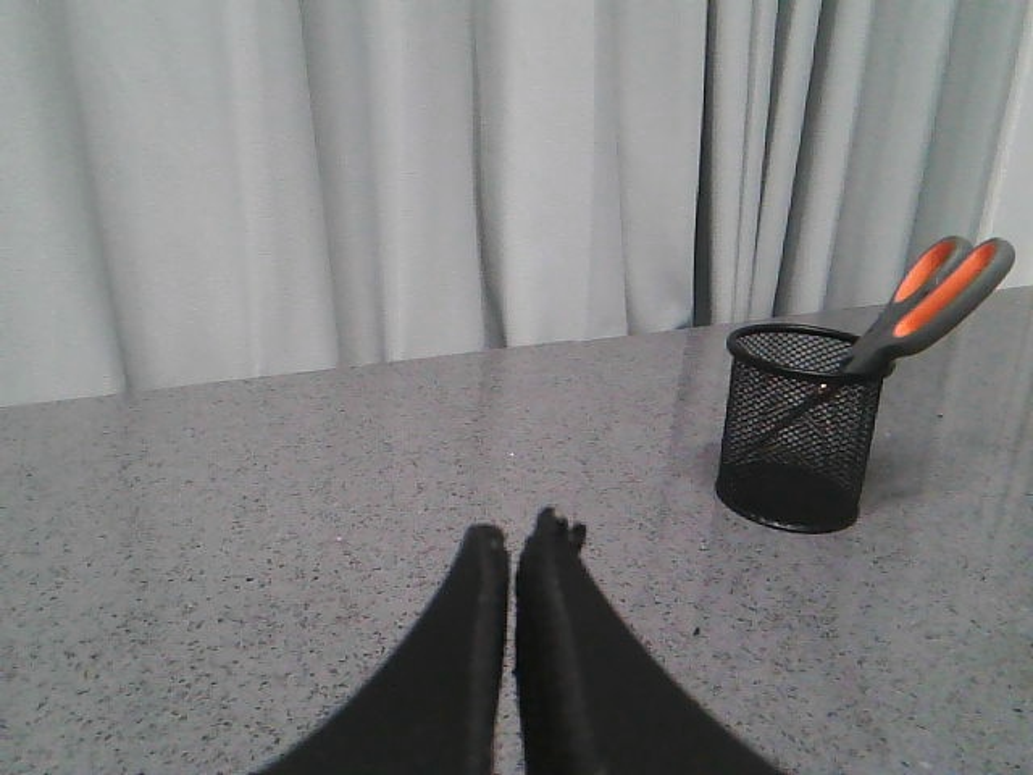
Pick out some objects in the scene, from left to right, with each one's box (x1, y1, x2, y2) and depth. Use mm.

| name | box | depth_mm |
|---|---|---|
| white curtain | [0, 0, 1028, 404] | 578 |
| black mesh pen holder | [717, 325, 885, 533] | 443 |
| orange-handled scissors | [843, 237, 1015, 375] | 410 |

